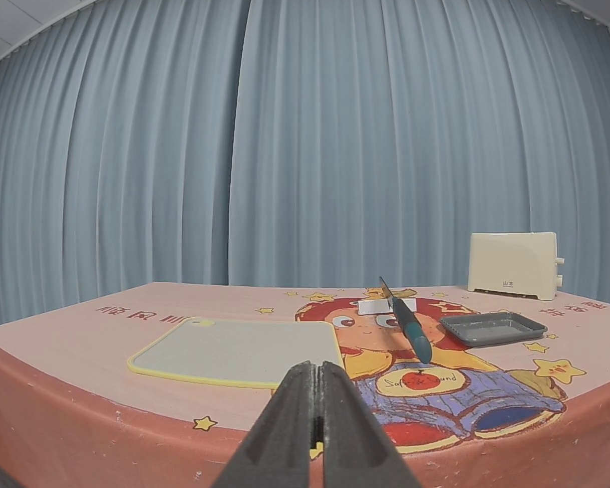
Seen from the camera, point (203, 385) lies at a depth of 24.3 cm.
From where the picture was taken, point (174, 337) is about 35.4 cm away.
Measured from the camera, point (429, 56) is 117.2 cm away.
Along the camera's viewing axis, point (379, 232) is 120.7 cm out.
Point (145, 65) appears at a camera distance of 124.3 cm.
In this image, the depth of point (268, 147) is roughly 123.1 cm.
